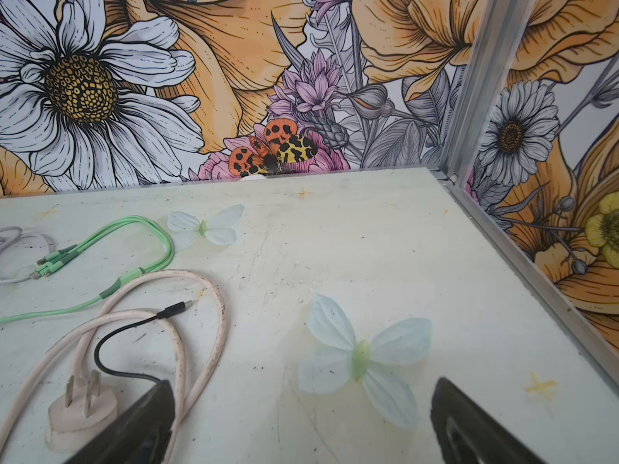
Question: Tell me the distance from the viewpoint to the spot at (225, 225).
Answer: The camera is 33 cm from the spot at (225, 225).

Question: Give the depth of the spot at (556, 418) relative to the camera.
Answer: The camera is 17 cm from the spot at (556, 418).

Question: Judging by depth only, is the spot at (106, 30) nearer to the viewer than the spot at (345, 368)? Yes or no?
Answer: no

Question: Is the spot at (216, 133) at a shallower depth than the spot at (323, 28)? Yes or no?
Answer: no

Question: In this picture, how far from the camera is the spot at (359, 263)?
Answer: Maybe 28 cm.

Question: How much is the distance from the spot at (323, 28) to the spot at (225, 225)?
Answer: Estimated: 27 cm.

